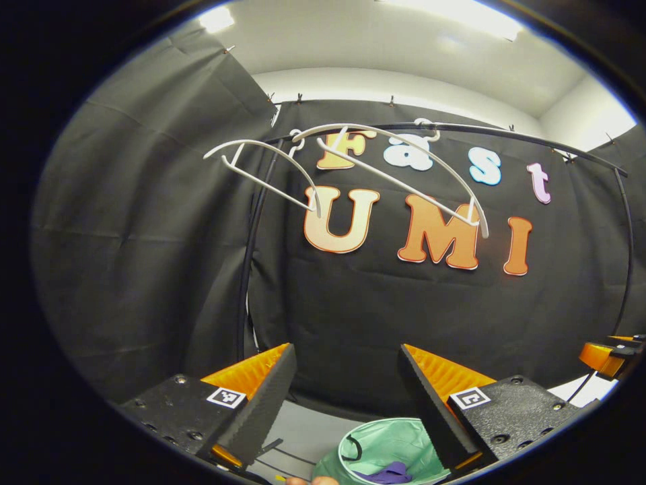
Q: Seen from the camera, which is farther off, point column 275, row 234 or point column 404, row 228?
A: Point column 275, row 234
Q: Point column 351, row 385 and point column 501, row 306: which is further from the camera?
A: Point column 351, row 385
Q: Is point column 419, row 94 more distant from the camera than 50 cm? Return a boolean.
A: True
Q: Point column 237, row 252 from point column 275, row 234, distance, in cm?
A: 19.2 cm
